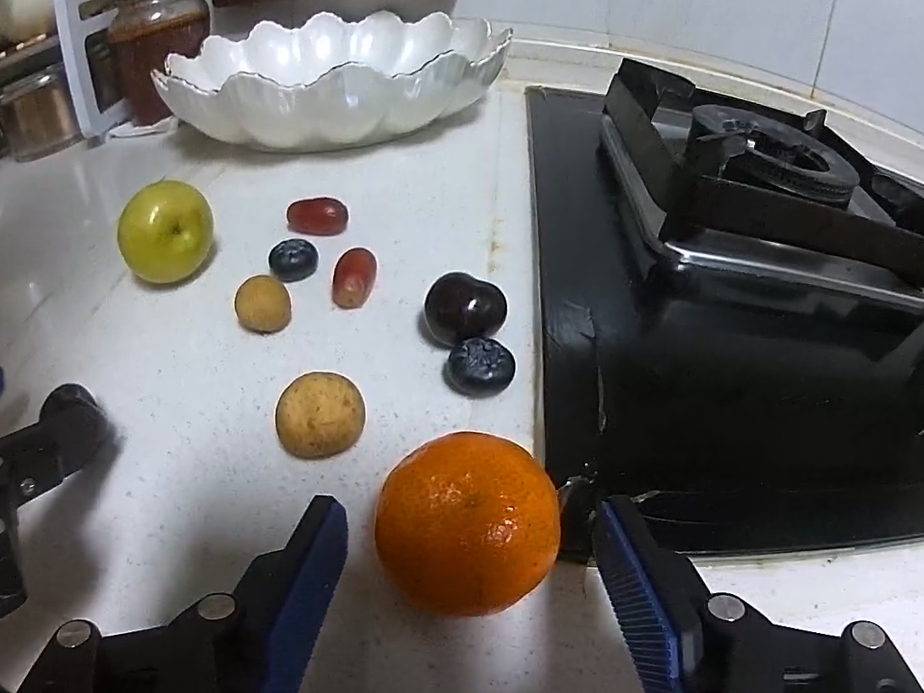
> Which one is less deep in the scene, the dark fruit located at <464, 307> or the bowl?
the dark fruit
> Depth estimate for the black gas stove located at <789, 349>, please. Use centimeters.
19.7 cm
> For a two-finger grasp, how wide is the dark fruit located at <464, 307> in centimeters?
3.0 cm
